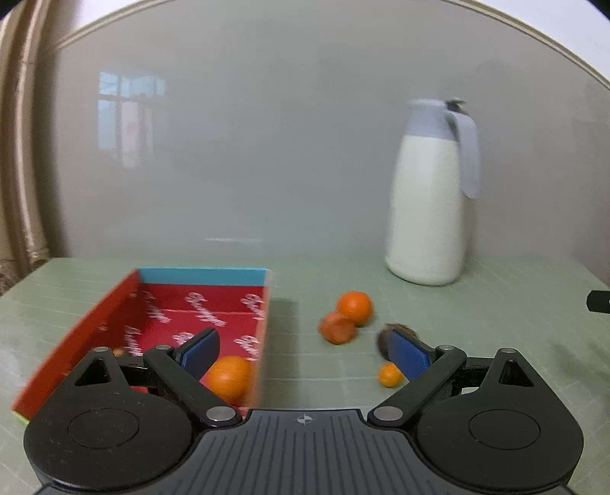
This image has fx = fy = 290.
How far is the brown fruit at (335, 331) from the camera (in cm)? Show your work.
Real size ≈ 3.0 cm
Opposite edges: (329, 342), (344, 316)
Size in pixels = √((344 − 329)² + (342 − 316)²) = 30 px
Distance from the camera = focal length × real size ÷ size in pixels = 290 × 3.0 ÷ 30 = 29.0 cm
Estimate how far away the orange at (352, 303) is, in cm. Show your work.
Real size ≈ 3.9 cm
Opposite edges: (341, 295), (371, 316)
Size in pixels = √((371 − 341)² + (316 − 295)²) = 37 px
Distance from the camera = focal length × real size ÷ size in pixels = 290 × 3.9 ÷ 37 = 30.6 cm
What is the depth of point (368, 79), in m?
0.396
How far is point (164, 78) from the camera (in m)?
0.392
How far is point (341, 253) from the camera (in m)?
0.510
